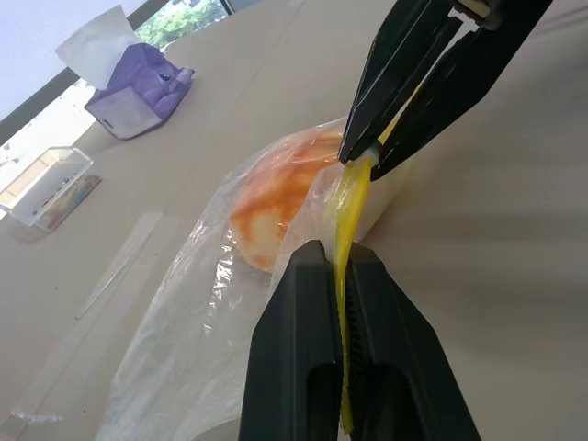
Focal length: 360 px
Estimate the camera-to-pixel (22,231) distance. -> About 43.7 cm.
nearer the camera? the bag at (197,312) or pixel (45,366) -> The bag at (197,312).
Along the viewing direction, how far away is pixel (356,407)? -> About 6.6 cm.
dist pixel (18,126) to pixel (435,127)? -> About 77.3 cm.
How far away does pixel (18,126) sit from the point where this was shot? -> About 65.0 cm.
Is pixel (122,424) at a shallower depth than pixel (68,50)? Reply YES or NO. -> YES.
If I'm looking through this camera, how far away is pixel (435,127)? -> About 13.0 cm.
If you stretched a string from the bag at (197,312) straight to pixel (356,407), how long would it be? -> About 14.6 cm.
